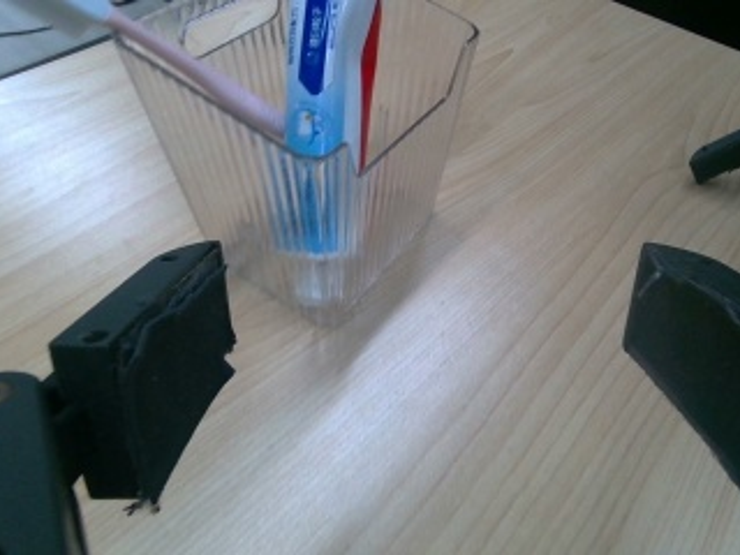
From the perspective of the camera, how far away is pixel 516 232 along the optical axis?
277 mm

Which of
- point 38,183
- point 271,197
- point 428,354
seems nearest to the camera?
point 271,197

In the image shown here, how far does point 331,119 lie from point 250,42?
58mm

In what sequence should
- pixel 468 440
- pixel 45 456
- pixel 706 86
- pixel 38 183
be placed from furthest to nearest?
pixel 706 86 → pixel 38 183 → pixel 468 440 → pixel 45 456

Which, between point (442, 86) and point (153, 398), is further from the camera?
point (442, 86)

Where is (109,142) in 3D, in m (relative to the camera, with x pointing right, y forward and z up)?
(-0.158, 0.312, 0.083)

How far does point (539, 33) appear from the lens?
1.360 ft

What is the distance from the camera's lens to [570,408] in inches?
8.56

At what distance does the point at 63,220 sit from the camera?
27.3 centimetres

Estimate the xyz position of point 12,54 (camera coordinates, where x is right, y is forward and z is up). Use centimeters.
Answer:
(-97.6, 141.1, 61.2)

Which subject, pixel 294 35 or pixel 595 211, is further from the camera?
pixel 595 211

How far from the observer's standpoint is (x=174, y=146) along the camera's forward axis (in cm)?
20.3

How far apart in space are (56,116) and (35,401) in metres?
0.326

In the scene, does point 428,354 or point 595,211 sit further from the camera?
point 595,211

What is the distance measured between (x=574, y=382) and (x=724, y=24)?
1.632 feet

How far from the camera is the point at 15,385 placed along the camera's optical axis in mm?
67

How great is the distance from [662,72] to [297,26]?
332mm

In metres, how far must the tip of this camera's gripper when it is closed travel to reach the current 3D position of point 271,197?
0.096

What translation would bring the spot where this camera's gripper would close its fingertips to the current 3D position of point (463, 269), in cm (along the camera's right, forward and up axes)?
(3.3, 14.9, 1.1)

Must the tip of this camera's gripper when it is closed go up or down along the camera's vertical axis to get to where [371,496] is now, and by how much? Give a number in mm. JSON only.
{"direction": "down", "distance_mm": 79}

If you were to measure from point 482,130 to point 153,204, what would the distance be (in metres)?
0.209

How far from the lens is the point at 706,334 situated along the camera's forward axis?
0.075 metres

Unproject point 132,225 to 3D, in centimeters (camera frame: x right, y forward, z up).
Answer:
(-12.6, 27.3, 2.8)

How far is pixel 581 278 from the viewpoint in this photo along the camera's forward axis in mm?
260

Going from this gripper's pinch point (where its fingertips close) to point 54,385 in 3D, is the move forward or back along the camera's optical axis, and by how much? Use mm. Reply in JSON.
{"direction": "back", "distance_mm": 42}

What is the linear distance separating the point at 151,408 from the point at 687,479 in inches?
8.53

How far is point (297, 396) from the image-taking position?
8.57 inches
